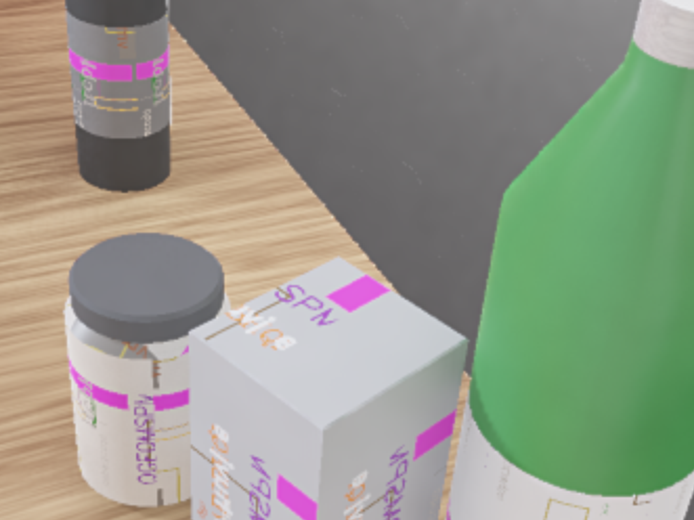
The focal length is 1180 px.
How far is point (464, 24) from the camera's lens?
2606mm

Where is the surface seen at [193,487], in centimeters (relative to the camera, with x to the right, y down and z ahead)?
(-5.7, 8.5, 44.5)

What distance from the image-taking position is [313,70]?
2358mm

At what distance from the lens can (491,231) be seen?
76.06 inches

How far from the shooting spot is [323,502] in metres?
0.389

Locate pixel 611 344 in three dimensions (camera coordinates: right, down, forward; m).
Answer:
(0.078, 0.025, 0.344)

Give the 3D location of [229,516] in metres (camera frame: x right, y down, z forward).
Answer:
(-0.043, 0.094, 0.434)

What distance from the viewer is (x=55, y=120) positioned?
0.863 metres

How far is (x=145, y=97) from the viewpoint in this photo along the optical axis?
76.1 centimetres

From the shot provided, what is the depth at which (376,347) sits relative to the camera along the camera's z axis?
40.3 cm

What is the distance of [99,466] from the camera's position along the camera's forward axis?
55.5 centimetres

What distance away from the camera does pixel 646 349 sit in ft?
1.122
